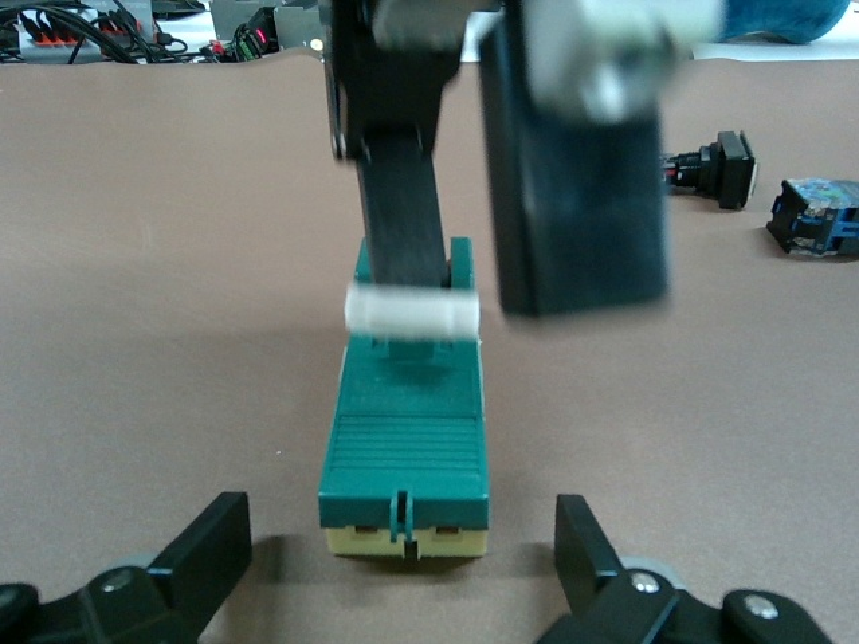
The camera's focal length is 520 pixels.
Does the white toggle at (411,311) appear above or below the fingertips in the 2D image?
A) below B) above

B

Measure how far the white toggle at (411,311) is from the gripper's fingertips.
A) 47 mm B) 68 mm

B

